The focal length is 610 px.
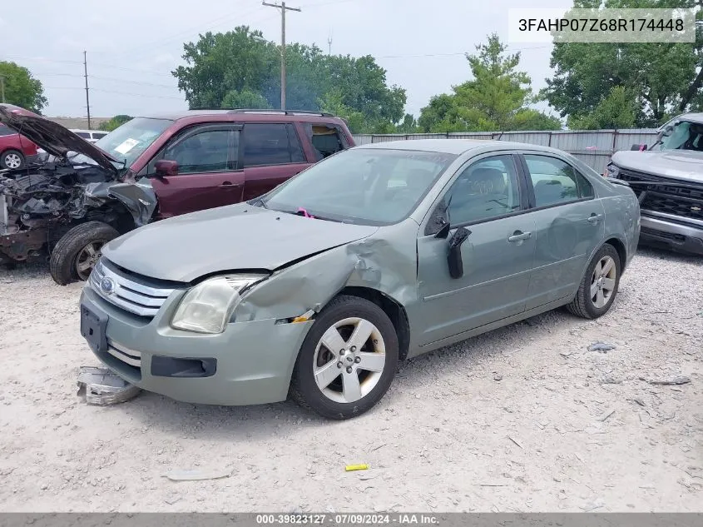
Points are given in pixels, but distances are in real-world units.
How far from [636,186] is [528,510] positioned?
22.3 feet

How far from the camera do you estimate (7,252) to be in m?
6.21

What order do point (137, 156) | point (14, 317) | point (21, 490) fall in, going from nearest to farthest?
point (21, 490) < point (14, 317) < point (137, 156)

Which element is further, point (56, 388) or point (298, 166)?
point (298, 166)

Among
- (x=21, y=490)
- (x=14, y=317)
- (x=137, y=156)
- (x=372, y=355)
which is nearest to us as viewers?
(x=21, y=490)

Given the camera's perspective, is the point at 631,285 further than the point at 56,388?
Yes

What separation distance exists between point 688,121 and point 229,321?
8853 millimetres

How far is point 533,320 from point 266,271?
3.13 metres

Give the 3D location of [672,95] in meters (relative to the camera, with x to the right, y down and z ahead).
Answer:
(18.09, -9.47, 34.59)

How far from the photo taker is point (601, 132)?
736 inches

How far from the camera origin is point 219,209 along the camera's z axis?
461 centimetres

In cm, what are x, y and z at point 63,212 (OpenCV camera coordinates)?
(-299, -53, 638)

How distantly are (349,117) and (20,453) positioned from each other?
41125 millimetres

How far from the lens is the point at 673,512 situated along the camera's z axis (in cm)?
292

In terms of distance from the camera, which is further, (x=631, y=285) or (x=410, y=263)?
(x=631, y=285)

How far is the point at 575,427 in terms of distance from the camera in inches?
144

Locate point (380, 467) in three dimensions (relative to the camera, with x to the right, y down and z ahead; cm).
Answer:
(15, 106, 319)

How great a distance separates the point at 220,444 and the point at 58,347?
1.98 metres

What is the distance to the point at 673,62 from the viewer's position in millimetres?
32875

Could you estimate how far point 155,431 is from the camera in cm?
347

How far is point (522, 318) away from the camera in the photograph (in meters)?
4.79

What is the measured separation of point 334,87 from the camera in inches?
2766

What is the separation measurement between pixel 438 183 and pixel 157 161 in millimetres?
3532
